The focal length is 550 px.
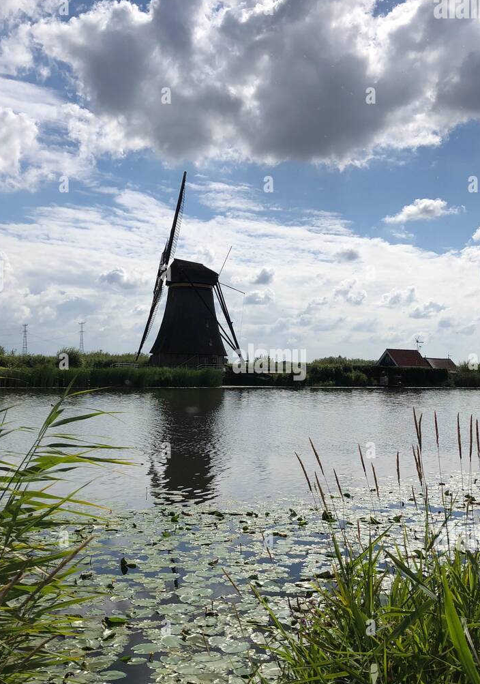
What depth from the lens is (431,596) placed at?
1.85 m

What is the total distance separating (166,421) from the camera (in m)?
18.1

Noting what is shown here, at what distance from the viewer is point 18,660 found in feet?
7.55

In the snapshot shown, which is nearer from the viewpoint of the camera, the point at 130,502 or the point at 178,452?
the point at 130,502

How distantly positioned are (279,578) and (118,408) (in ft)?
53.6

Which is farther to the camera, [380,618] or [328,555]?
[328,555]

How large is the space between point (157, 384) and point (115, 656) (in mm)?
29734

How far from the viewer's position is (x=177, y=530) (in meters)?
6.80

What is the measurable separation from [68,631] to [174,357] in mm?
34417

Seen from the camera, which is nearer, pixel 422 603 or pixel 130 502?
pixel 422 603

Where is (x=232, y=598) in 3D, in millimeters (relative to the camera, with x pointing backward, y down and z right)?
(-4528, 2188, -70)

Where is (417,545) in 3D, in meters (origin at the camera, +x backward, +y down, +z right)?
(-5.15, 1.99, 1.73)

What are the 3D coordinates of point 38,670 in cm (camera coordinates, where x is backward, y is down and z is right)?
(-286, 176, -108)

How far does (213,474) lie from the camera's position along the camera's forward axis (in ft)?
34.6

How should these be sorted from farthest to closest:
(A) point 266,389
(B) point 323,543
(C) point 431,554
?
(A) point 266,389 > (B) point 323,543 > (C) point 431,554

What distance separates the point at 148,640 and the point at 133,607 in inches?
24.9

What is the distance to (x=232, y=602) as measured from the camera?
4.41m

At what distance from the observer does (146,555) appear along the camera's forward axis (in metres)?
5.78

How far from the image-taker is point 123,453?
12.6 m

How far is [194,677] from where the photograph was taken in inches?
129

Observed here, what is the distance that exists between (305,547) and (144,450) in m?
7.50

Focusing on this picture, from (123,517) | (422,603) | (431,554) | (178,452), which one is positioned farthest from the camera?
(178,452)

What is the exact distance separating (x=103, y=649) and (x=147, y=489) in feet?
18.3
